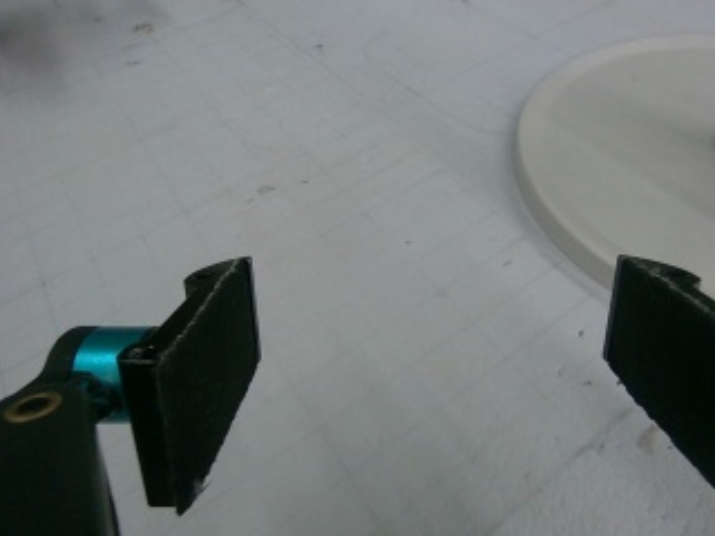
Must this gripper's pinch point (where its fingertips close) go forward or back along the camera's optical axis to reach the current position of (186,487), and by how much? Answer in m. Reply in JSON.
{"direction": "back", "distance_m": 0.039}

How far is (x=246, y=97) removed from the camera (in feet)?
1.009

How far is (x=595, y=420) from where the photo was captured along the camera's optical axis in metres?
0.161

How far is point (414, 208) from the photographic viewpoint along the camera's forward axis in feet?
0.765

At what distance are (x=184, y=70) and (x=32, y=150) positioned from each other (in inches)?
4.26

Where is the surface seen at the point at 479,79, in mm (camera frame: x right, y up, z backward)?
(75, 115, -293)

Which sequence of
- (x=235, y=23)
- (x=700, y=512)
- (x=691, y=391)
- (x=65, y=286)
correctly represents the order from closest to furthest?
(x=691, y=391) → (x=700, y=512) → (x=65, y=286) → (x=235, y=23)

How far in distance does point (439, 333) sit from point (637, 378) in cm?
10.1

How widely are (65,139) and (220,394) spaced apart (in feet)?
0.937

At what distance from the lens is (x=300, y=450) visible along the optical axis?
0.548ft

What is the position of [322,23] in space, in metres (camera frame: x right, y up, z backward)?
(-0.025, 0.181, -0.359)

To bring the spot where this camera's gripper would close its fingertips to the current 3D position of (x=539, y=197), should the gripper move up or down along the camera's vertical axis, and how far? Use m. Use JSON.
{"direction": "up", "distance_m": 0.038}

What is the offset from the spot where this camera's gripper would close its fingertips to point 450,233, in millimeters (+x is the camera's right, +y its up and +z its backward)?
(28, 22, -109)

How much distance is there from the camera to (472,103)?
0.279m

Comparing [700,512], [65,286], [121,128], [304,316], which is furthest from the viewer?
[121,128]

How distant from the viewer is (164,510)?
0.519 feet

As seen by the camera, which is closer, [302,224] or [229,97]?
[302,224]

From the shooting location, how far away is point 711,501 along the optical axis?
0.142 metres

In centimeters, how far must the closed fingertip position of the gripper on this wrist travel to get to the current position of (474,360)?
8.0

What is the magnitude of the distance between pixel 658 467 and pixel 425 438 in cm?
7.4

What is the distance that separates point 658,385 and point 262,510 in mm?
123

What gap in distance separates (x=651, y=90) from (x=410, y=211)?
15.1 centimetres

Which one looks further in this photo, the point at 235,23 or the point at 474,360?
the point at 235,23

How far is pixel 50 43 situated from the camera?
0.391 metres

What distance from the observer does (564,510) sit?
145 millimetres

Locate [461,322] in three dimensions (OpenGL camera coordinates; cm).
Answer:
(4.2, -2.2, -19.2)

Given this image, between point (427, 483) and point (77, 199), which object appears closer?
point (427, 483)
